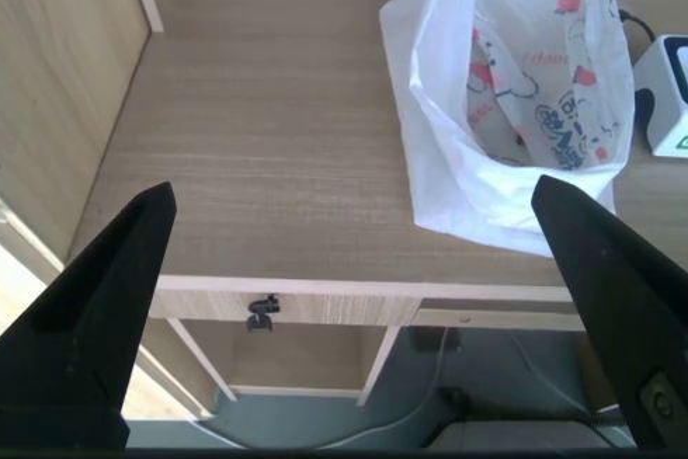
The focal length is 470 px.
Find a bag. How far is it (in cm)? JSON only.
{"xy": [507, 42], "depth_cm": 51.2}
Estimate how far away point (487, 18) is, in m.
0.513
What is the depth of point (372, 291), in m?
0.390
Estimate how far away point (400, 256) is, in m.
0.391
